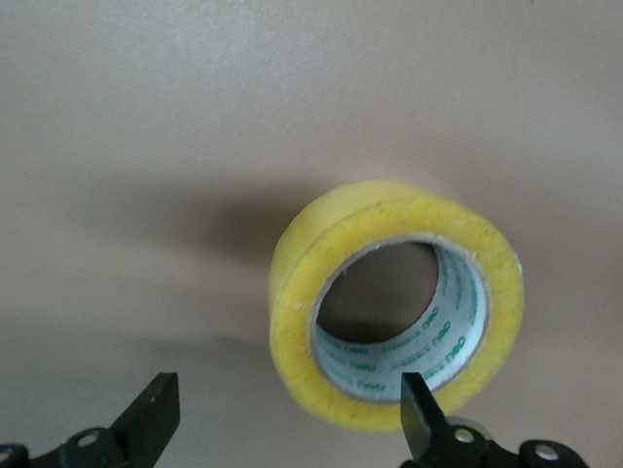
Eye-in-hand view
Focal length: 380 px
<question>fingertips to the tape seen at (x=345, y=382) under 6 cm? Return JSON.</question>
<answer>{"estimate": true}</answer>
